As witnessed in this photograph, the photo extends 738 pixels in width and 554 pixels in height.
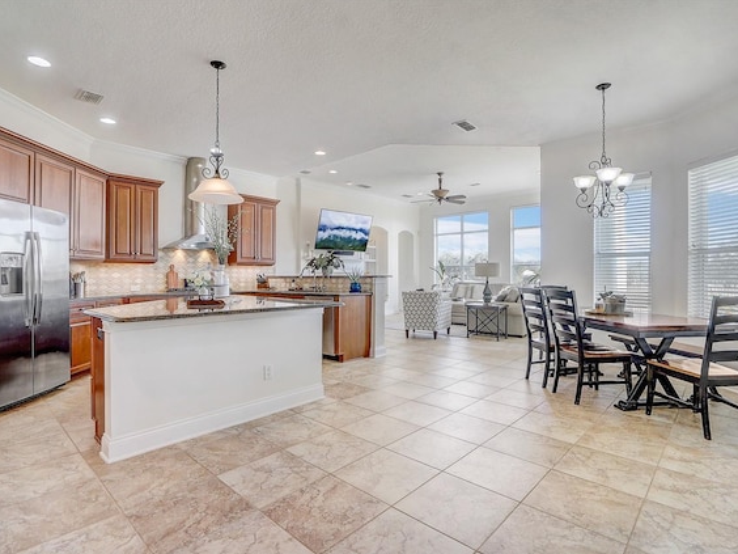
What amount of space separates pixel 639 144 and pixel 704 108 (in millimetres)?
734

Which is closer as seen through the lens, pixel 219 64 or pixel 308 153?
pixel 219 64

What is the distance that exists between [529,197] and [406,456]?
8936 millimetres

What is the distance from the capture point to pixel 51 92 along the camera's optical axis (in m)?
4.10

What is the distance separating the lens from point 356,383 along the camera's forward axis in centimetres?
437

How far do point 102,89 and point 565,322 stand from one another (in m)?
5.01

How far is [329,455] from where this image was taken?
2.65m

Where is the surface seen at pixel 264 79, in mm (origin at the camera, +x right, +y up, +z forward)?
(-956, 1819, 3793)

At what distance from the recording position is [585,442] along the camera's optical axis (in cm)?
283

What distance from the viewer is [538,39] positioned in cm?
311

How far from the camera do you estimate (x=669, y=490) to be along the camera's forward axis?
219 centimetres

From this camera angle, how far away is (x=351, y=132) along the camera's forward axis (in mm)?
5205

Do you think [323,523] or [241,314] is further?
[241,314]

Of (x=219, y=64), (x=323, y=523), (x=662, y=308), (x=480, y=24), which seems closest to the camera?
(x=323, y=523)

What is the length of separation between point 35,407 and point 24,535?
220 centimetres

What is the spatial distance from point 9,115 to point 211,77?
2.28 meters

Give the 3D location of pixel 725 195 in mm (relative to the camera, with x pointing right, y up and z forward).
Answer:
(3652, 830, 4142)

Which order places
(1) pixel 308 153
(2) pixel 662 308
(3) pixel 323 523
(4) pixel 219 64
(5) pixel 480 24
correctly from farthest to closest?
1. (1) pixel 308 153
2. (2) pixel 662 308
3. (4) pixel 219 64
4. (5) pixel 480 24
5. (3) pixel 323 523

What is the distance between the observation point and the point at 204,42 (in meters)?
3.20

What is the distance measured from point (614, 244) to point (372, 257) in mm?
6903

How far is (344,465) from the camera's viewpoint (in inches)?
98.6

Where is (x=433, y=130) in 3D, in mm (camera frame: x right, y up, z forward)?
(799, 1801, 5032)
